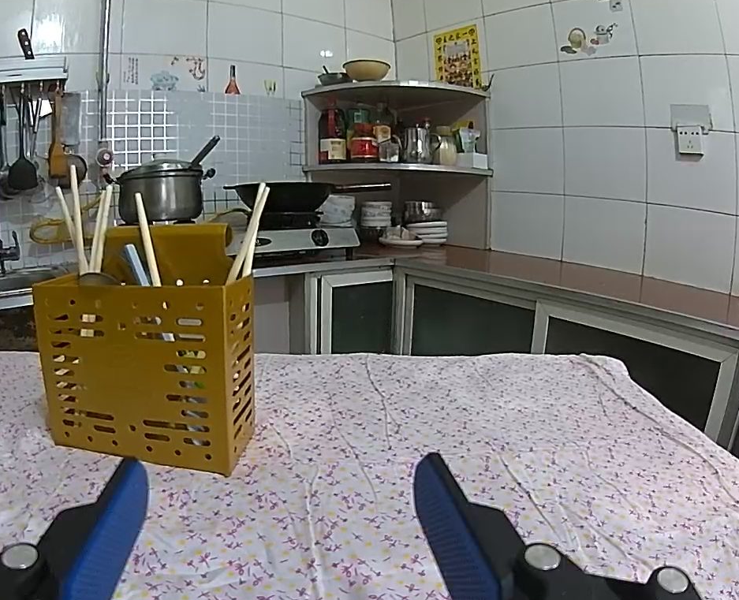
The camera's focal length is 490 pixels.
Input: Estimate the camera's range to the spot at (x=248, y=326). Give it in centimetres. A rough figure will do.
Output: around 34 cm
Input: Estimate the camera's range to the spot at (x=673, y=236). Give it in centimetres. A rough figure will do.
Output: around 134 cm
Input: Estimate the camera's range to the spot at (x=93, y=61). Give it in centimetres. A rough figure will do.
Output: around 131 cm
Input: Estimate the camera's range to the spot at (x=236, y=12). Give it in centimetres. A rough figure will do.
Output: around 162 cm
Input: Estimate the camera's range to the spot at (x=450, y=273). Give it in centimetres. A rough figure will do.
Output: around 137 cm
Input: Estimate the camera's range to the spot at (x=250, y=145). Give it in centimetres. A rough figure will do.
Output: around 176 cm
